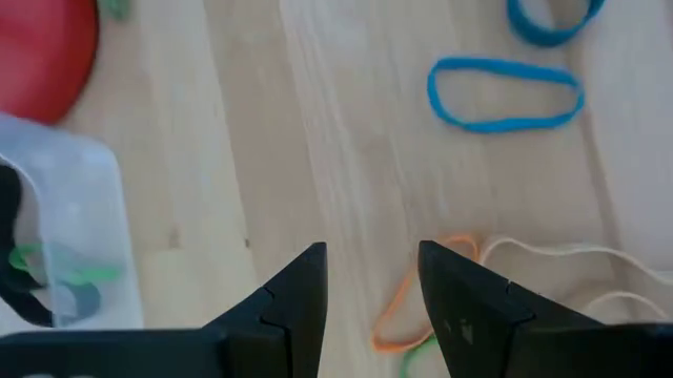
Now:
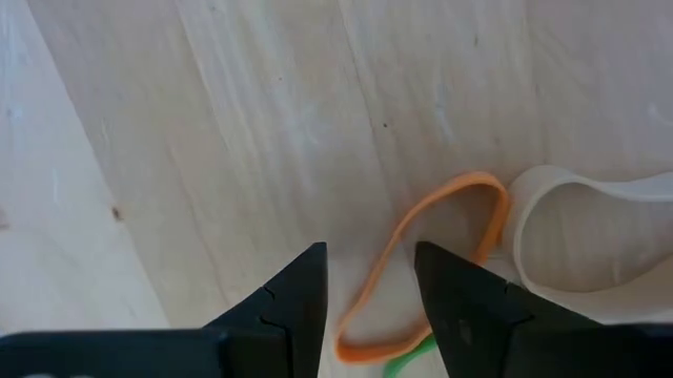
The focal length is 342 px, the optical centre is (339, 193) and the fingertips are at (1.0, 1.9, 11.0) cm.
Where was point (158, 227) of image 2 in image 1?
[271, 253]
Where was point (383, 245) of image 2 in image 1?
[407, 272]
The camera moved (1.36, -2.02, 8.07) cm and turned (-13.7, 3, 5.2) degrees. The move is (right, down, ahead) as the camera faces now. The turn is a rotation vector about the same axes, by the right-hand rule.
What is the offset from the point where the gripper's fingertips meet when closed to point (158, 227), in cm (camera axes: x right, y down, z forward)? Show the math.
Same point in image 1: (271, 253)
Lens distortion: small
With the camera's turn undone = (271, 253) rotated by (13.7, -3, -5.2) degrees = (255, 178)
Shift in x = 255 − 158 = 97 px
Pixels from centre = 255 − 339 = -84 px
Depth = (focal length × move right − pixels from centre × move ahead) / shift = (342 × 1.36 − (-84) × 8.07) / 97 = (465.12 − (-677.88)) / 97 = 1143 / 97 = 11.8 cm
Right of the camera = (x − centre x) × depth / focal length = (158 − 339) × 11.8 / 342 = -6.2 cm
Down from the camera = (y − centre y) × depth / focal length = (227 − 193) × 11.8 / 342 = 1.2 cm
From the fingertips = (right, down, depth) − fingertips = (-6.2, 1.2, 11.8) − (1.0, 1.9, 11.0) = (-7.2, -0.7, 0.8) cm
Between the fingers? no
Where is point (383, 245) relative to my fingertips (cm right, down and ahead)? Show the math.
Same point in image 1: (407, 272)
Lens distortion: small
With the camera's turn undone = (407, 272) rotated by (13.7, -3, -5.2) degrees = (390, 183)
Shift in y = 183 − 245 = -62 px
Pixels from centre = 183 − 193 = -10 px
Depth = (focal length × move down − pixels from centre × move ahead) / shift = (342 × (-2.02) − (-10) × 8.07) / (-62) = (-690.84 − (-80.7)) / (-62) = -610.14 / (-62) = 9.8 cm
Right of the camera = (x − centre x) × depth / focal length = (383 − 339) × 9.8 / 342 = 1.3 cm
Down from the camera = (y − centre y) × depth / focal length = (245 − 193) × 9.8 / 342 = 1.5 cm
From the fingertips = (right, down, depth) − fingertips = (1.3, 1.5, 9.8) − (1.0, 1.9, 11.0) = (0.3, -0.4, -1.2) cm
Between the fingers? yes
